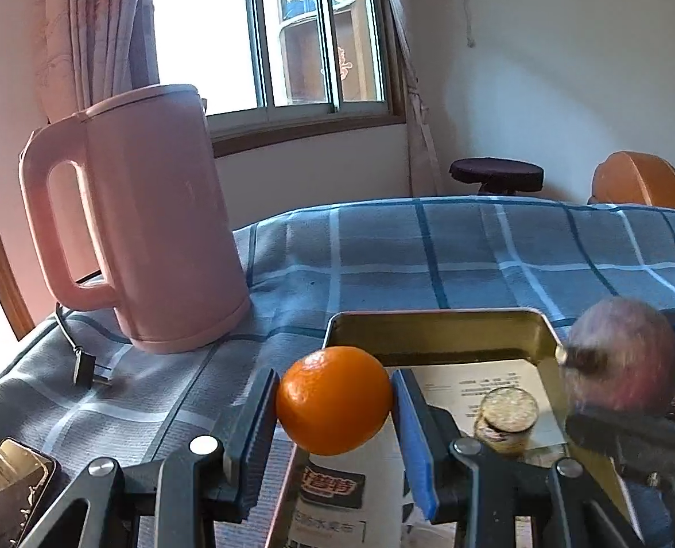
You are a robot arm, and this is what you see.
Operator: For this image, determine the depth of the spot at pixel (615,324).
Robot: 8.6cm
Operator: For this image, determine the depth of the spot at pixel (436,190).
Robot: 243.4cm
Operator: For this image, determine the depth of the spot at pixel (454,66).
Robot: 217.2cm
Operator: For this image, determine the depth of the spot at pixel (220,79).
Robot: 117.1cm
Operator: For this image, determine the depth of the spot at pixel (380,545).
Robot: 12.8cm
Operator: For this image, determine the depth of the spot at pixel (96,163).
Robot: 21.9cm
